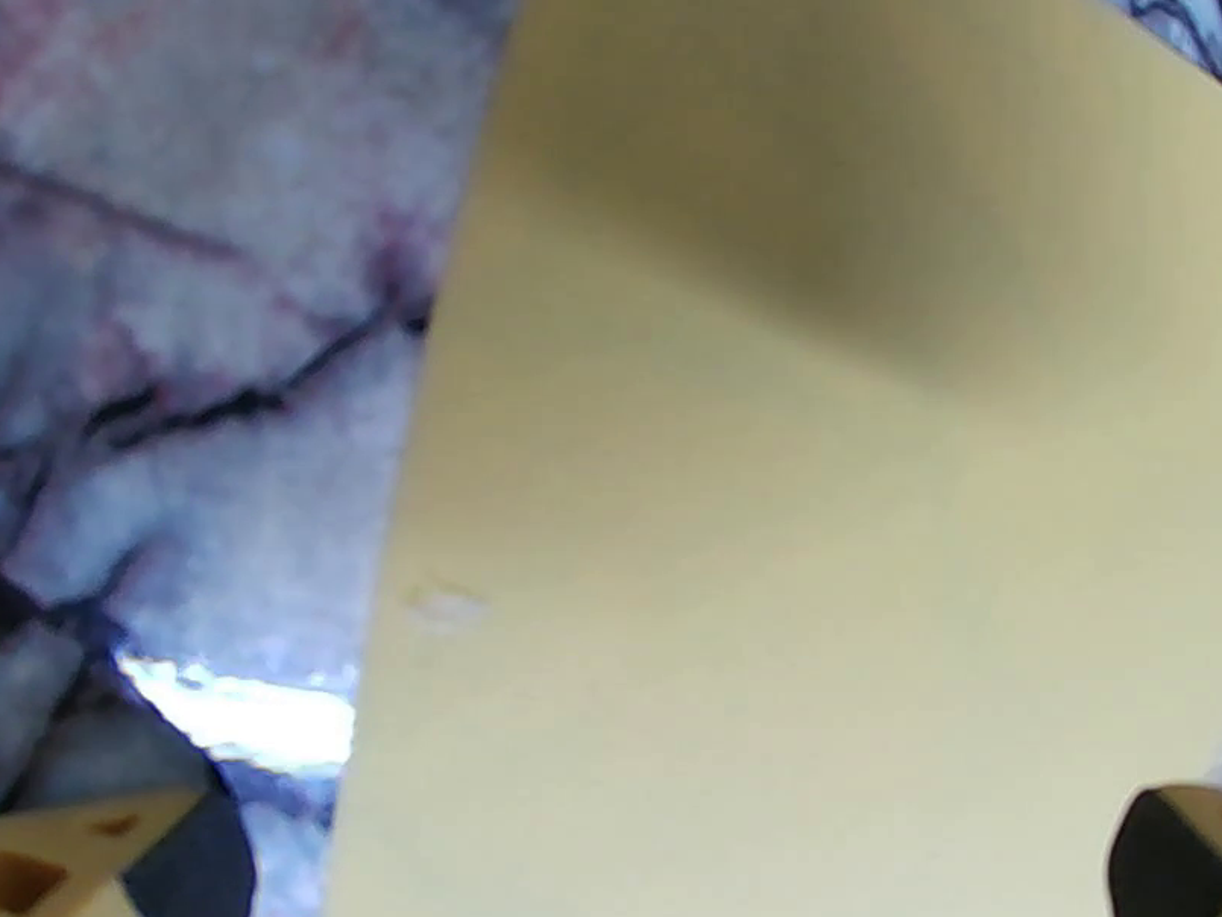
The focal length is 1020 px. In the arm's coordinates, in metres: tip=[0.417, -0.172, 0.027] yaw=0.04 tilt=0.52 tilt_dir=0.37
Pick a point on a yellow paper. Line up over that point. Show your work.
Yellow paper: pixel (897, 352)
Spot straight below the gripper: (544, 722)
Error right in the picture: about 0.046 m
Error up in the picture: about 0.037 m
Picture right, in the arm's axes = (cos(yaw), sin(yaw)) = (cos(0.04), sin(0.04)) = (0.999, 0.040)
Picture up, in the arm's axes = (-sin(yaw), cos(yaw)) = (-0.040, 0.999)
Move = error right * picture right + error up * picture up = 0.046 * (0.999, 0.040) + 0.037 * (-0.040, 0.999) = (0.044, 0.039) m
Target = tip + move = (0.417, -0.172) + (0.044, 0.039) = (0.461, -0.133) m
Length of the move = sqrt(0.044^2 + 0.039^2) = 0.059 m
Lined up before moving (within 0.02 m)? 0.059 >= 0.02, so no
